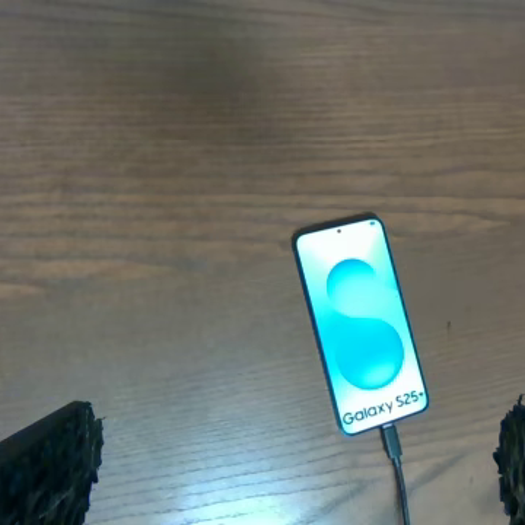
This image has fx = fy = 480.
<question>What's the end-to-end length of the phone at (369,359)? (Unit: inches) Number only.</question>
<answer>6.3</answer>
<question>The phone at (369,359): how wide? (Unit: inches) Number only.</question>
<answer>2.9</answer>
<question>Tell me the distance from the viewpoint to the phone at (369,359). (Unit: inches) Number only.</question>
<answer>14.4</answer>
